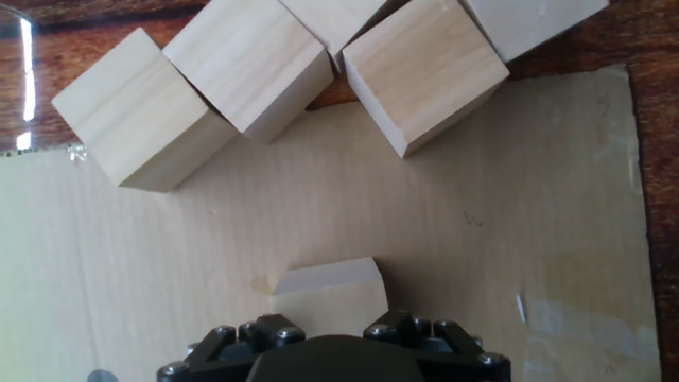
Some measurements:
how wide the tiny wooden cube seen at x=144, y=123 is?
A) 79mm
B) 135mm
A) 79mm
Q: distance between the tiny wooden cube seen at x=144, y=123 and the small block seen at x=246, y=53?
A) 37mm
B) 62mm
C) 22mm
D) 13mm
B) 62mm
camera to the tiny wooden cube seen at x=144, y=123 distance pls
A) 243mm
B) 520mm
A) 243mm
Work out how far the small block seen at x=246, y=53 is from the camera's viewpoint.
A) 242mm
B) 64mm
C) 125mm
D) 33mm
A) 242mm
